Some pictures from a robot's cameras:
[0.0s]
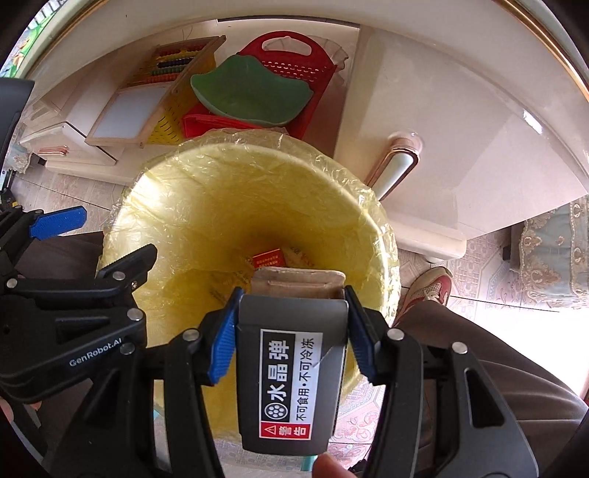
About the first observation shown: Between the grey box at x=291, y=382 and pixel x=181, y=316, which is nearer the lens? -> The grey box at x=291, y=382.
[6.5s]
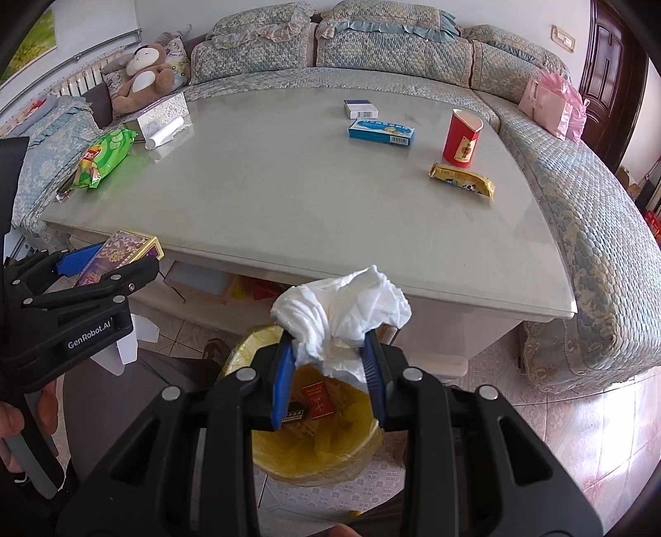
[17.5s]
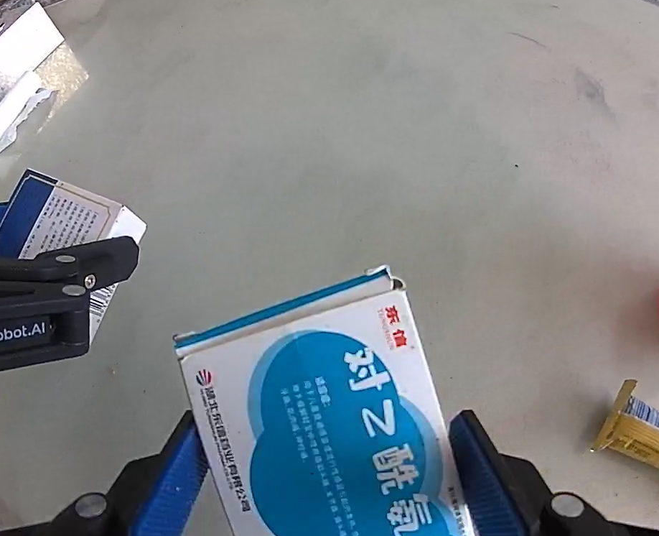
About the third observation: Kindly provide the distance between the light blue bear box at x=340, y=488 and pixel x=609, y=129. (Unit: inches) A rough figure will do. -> 12 inches.
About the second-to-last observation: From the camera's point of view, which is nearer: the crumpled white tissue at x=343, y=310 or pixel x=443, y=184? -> The crumpled white tissue at x=343, y=310.
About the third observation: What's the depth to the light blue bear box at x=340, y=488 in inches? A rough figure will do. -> 4 inches.
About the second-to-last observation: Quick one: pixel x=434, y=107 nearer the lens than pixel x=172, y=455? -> No.
